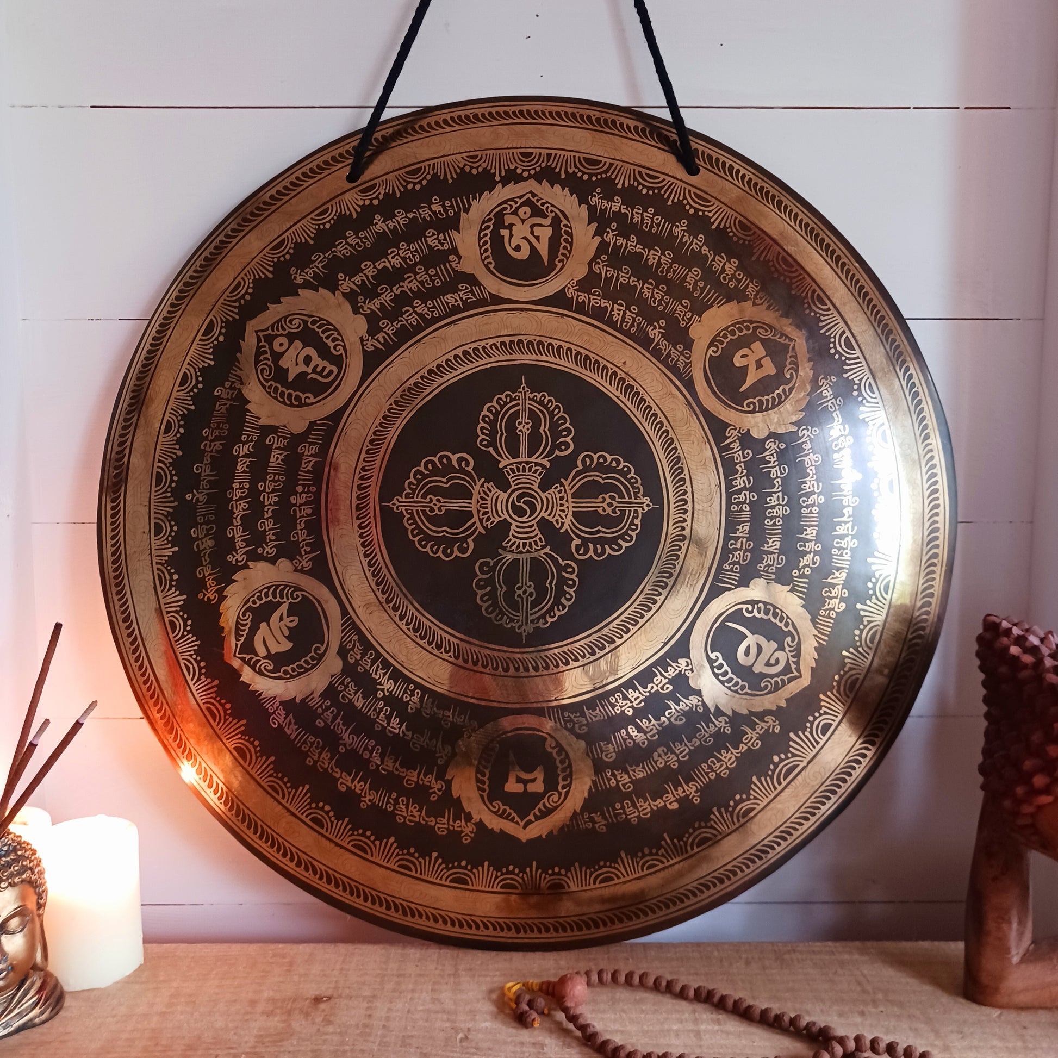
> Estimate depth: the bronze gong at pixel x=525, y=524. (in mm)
775 mm
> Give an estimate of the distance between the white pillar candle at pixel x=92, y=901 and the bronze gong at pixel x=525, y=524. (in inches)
13.0 in
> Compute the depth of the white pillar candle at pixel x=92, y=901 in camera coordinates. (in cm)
74.2 cm
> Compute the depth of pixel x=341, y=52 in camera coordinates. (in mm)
782 mm
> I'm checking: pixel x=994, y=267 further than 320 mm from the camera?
yes
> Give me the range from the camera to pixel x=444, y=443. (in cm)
77.4 cm
